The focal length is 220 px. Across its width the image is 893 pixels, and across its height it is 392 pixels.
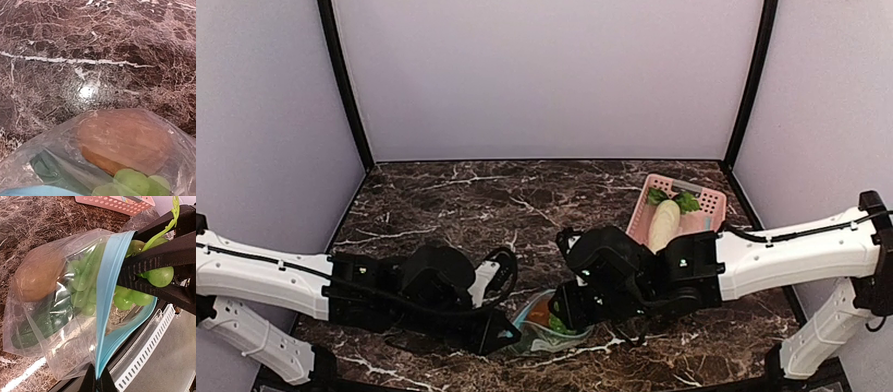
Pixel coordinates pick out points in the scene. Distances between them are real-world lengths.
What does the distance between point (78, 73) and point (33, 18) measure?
12.9 cm

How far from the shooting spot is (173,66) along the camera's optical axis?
0.234m

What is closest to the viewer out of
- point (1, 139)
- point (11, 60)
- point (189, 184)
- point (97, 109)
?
point (189, 184)

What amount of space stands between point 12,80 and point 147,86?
183mm

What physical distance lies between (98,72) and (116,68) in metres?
0.022

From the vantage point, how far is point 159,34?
9.79 inches

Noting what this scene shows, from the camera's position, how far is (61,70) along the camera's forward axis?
0.896 feet

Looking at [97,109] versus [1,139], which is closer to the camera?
[97,109]

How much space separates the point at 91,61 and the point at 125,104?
0.069 m

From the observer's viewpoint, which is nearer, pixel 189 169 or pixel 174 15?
pixel 189 169

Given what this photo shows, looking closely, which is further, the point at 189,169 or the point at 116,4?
the point at 116,4

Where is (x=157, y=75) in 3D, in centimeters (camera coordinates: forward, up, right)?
(23.7, 2.5, 6.6)

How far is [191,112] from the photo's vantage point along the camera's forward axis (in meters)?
0.216

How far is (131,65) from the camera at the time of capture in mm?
248

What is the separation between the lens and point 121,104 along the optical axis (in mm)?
240

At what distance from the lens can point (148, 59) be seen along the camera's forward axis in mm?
245

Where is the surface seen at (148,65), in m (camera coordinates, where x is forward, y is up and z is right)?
(0.243, 0.037, 0.057)

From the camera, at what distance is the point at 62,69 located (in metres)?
0.273

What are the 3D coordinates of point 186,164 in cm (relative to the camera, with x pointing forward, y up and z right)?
(19.9, -6.5, 8.9)

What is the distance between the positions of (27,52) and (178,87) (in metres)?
0.208

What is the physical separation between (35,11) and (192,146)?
0.949 feet

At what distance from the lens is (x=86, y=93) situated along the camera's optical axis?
0.255 meters

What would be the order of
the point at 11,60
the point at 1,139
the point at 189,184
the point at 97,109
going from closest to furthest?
the point at 189,184 < the point at 97,109 < the point at 1,139 < the point at 11,60
